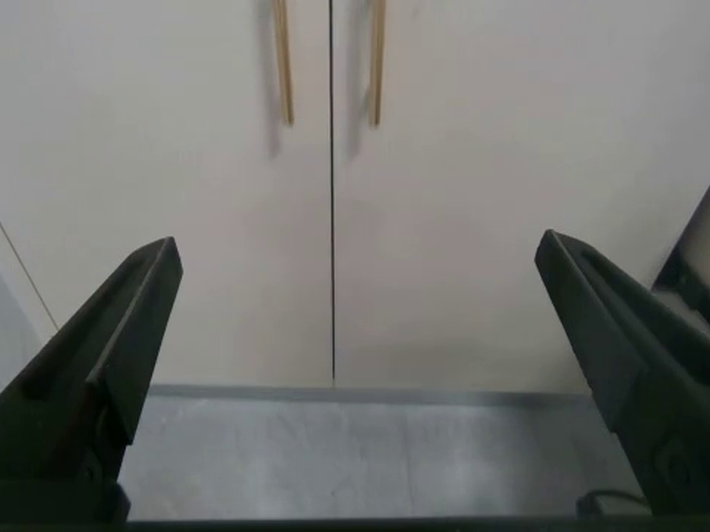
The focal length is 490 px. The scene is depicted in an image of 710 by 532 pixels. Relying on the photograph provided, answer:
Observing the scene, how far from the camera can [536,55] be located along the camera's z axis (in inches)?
16.91

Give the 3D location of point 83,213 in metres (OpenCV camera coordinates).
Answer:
(-0.306, -0.059, 0.515)

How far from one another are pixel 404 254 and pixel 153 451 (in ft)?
1.729

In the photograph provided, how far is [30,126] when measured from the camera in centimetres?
45.1

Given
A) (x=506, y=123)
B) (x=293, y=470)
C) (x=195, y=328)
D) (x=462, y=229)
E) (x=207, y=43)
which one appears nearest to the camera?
(x=207, y=43)

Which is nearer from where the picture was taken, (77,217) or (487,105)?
(487,105)

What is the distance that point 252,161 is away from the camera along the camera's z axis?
48.6cm

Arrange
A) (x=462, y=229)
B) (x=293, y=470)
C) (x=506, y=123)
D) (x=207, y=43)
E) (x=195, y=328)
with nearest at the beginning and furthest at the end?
1. (x=207, y=43)
2. (x=506, y=123)
3. (x=462, y=229)
4. (x=195, y=328)
5. (x=293, y=470)

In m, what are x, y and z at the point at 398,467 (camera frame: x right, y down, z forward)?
(0.067, 0.315, 0.741)

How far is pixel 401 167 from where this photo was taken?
496 millimetres

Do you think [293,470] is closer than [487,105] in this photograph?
No

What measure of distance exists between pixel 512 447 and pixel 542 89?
563mm

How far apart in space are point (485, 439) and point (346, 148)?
21.52 inches

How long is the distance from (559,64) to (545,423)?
59.2cm

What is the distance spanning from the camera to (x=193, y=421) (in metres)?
0.787

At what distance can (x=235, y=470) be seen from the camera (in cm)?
73.0

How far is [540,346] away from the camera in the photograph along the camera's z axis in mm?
676

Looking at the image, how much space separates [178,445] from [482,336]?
0.513 meters

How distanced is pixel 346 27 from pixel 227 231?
0.252 m

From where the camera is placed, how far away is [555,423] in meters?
0.807

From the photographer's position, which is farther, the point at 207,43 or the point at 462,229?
the point at 462,229

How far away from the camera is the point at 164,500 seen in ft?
2.265

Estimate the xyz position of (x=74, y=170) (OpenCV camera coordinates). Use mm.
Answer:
(-296, -101, 483)
